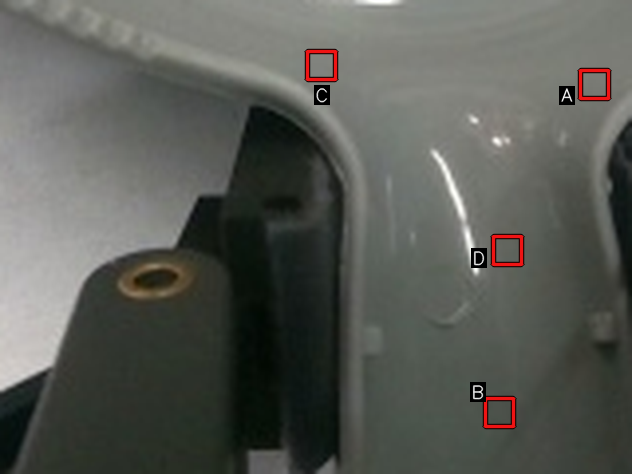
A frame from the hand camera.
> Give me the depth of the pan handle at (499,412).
~8.4 cm.
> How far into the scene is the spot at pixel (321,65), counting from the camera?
~10.3 cm.
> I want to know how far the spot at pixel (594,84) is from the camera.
~10.1 cm.
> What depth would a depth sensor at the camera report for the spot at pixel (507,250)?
~9.0 cm.
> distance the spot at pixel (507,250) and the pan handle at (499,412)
~1.7 cm.
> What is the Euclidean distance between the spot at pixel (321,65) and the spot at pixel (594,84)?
~3.3 cm.
